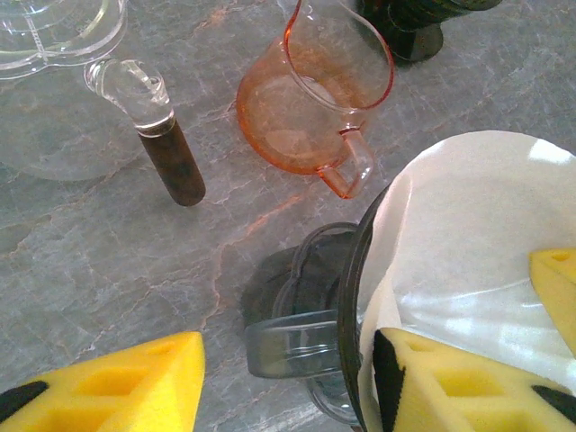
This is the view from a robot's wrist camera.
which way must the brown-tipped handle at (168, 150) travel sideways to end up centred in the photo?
Right
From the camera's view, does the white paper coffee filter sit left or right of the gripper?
Right
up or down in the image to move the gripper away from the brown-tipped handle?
Down
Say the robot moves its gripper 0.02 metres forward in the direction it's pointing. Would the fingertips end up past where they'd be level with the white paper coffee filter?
No
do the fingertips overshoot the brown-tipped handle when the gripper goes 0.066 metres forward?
No
